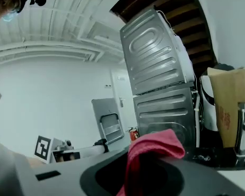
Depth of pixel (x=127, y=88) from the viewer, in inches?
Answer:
113.6 in
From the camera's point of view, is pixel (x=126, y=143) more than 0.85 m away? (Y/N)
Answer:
Y
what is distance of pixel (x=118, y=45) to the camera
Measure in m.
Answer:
1.919 m
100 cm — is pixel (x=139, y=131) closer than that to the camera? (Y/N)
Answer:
Y
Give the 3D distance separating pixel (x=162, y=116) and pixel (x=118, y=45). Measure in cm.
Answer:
205.6 cm
